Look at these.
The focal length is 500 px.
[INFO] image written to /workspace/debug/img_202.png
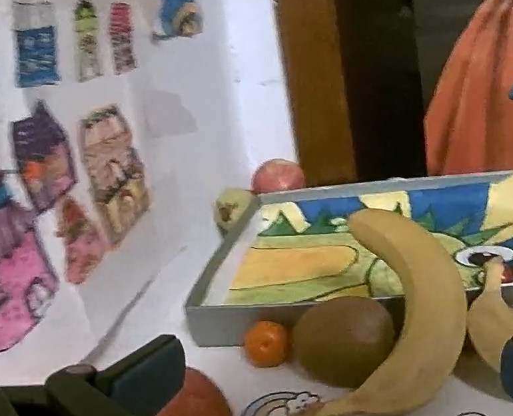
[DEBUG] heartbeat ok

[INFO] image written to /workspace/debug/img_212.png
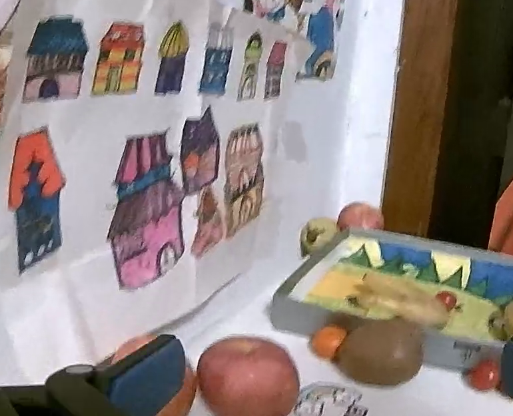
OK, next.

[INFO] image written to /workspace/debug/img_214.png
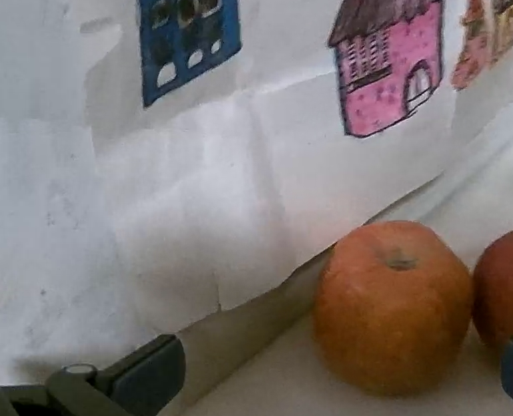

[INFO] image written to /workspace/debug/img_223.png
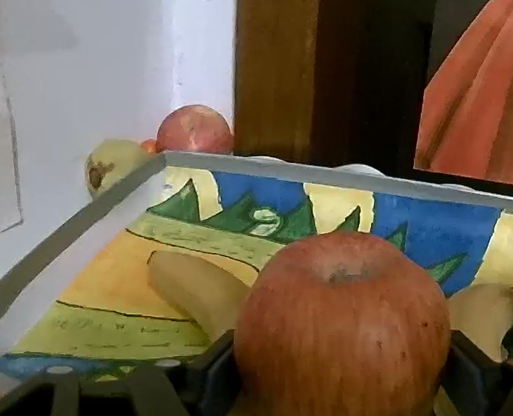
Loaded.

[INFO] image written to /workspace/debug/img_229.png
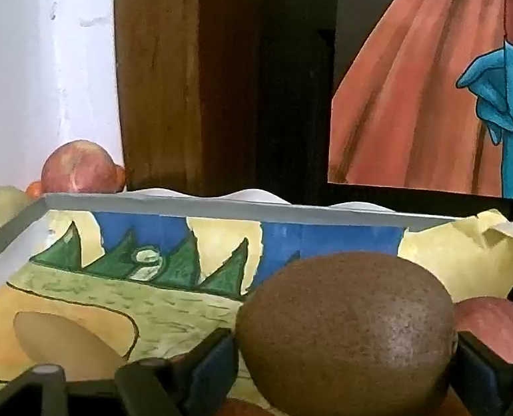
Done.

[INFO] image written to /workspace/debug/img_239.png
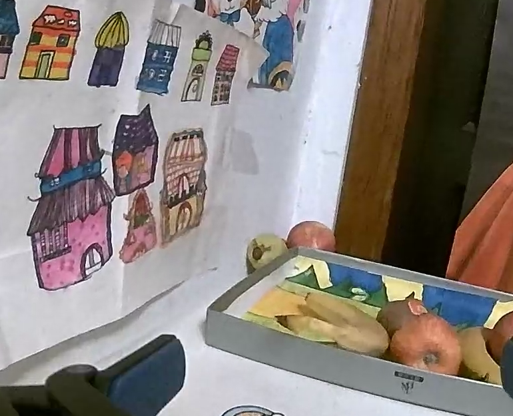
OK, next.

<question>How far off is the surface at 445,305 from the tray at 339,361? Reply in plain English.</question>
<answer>Straight-line distance, the tray at 339,361 to the surface at 445,305: 24.3 centimeters.</answer>
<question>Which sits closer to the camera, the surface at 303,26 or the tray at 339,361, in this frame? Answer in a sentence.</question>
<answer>Weighing the surface at 303,26 against the tray at 339,361 for camera distance, the nearer is the tray at 339,361.</answer>
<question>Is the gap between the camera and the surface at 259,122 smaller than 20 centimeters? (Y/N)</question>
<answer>N</answer>
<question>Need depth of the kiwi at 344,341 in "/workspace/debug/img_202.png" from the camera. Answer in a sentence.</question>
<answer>From the lens, the kiwi at 344,341 in "/workspace/debug/img_202.png" is about 28.1 centimeters away.</answer>
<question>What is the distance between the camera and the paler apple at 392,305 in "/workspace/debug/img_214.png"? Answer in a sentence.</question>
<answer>Relative to the camera, the paler apple at 392,305 in "/workspace/debug/img_214.png" sits at a depth of 15.5 centimeters.</answer>
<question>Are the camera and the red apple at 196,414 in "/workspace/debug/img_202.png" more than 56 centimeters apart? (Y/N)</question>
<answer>N</answer>
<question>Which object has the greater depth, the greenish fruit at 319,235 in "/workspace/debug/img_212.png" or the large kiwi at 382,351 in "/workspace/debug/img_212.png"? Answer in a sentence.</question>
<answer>Of the greenish fruit at 319,235 in "/workspace/debug/img_212.png" and the large kiwi at 382,351 in "/workspace/debug/img_212.png", the one with the larger depth is the greenish fruit.</answer>
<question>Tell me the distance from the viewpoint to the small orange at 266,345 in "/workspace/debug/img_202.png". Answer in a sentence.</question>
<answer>The small orange at 266,345 in "/workspace/debug/img_202.png" sits 32.1 centimeters from the camera.</answer>
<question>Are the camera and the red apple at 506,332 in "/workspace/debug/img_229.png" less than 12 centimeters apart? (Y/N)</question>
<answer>N</answer>
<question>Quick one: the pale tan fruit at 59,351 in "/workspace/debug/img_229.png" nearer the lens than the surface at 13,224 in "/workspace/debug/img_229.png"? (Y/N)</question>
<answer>Y</answer>
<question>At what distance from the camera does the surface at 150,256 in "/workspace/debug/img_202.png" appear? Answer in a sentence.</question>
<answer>The distance between the lens and the surface at 150,256 in "/workspace/debug/img_202.png" is 41.9 centimeters.</answer>
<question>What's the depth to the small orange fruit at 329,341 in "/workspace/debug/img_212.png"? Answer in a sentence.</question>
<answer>The camera sees the small orange fruit at 329,341 in "/workspace/debug/img_212.png" at a depth of 40.2 centimeters.</answer>
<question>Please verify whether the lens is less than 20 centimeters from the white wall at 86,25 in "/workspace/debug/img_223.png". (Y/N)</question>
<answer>N</answer>
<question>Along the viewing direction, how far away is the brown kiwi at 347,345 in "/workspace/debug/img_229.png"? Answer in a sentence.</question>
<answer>From the lens, the brown kiwi at 347,345 in "/workspace/debug/img_229.png" is about 12.3 centimeters away.</answer>
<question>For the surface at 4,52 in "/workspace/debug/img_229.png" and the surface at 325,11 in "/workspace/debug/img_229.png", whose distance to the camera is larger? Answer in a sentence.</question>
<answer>For the surface at 4,52 in "/workspace/debug/img_229.png" versus the surface at 325,11 in "/workspace/debug/img_229.png", the deeper object is the surface at 325,11 in "/workspace/debug/img_229.png".</answer>
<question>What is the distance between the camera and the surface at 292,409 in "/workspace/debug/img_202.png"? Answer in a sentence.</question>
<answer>The surface at 292,409 in "/workspace/debug/img_202.png" appears at a camera distance of 28.1 centimeters.</answer>
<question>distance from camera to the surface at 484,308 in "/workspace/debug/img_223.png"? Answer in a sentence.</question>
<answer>The estimated depth of the surface at 484,308 in "/workspace/debug/img_223.png" from the camera is 21.8 centimeters.</answer>
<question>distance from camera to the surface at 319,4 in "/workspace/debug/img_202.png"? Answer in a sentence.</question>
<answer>From the lens, the surface at 319,4 in "/workspace/debug/img_202.png" is about 58.3 centimeters away.</answer>
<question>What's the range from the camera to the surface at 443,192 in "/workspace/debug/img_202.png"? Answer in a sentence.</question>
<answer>The camera is separated from the surface at 443,192 in "/workspace/debug/img_202.png" by 52.0 centimeters.</answer>
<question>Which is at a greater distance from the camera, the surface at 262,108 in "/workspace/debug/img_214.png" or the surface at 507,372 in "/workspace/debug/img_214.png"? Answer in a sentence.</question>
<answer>Looking at the surface at 262,108 in "/workspace/debug/img_214.png" and the surface at 507,372 in "/workspace/debug/img_214.png", the one further back is the surface at 262,108 in "/workspace/debug/img_214.png".</answer>
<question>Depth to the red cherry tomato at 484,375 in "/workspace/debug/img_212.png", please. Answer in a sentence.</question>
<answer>The depth of the red cherry tomato at 484,375 in "/workspace/debug/img_212.png" is 35.7 centimeters.</answer>
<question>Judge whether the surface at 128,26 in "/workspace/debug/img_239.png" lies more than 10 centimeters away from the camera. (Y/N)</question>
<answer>Y</answer>
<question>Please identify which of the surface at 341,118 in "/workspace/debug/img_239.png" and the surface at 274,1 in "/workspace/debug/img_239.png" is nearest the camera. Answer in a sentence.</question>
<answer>Of the surface at 341,118 in "/workspace/debug/img_239.png" and the surface at 274,1 in "/workspace/debug/img_239.png", the one in front from the camera's view is the surface at 274,1 in "/workspace/debug/img_239.png".</answer>
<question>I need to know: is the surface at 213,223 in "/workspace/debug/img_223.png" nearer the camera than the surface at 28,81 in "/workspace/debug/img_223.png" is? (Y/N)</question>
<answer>N</answer>
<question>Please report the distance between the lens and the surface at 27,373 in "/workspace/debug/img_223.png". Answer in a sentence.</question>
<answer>The surface at 27,373 in "/workspace/debug/img_223.png" appears at a camera distance of 21.9 centimeters.</answer>
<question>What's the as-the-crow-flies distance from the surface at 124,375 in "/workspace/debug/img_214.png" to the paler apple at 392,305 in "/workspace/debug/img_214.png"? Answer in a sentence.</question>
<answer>The distance of the surface at 124,375 in "/workspace/debug/img_214.png" from the paler apple at 392,305 in "/workspace/debug/img_214.png" is about 8.9 centimeters.</answer>
